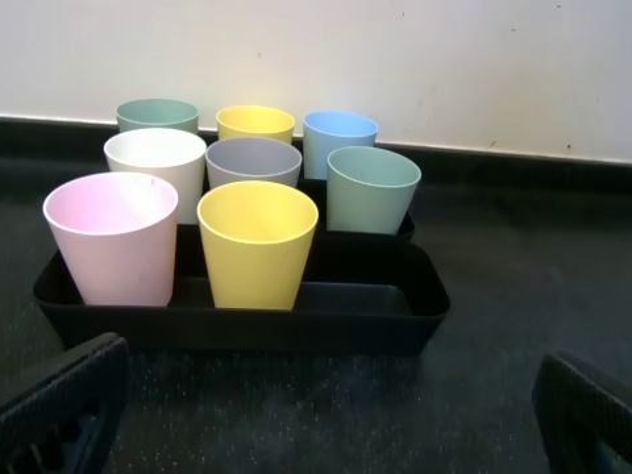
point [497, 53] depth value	45.5 cm.
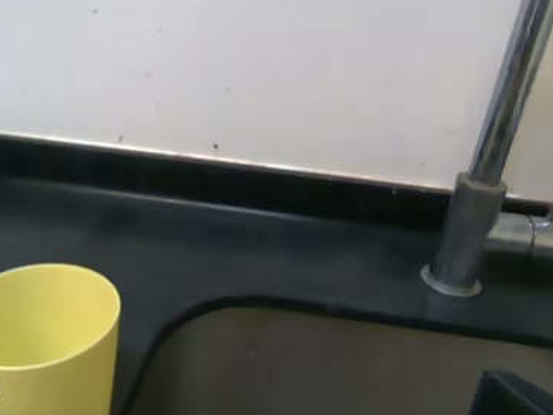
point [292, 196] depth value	49.5 cm.
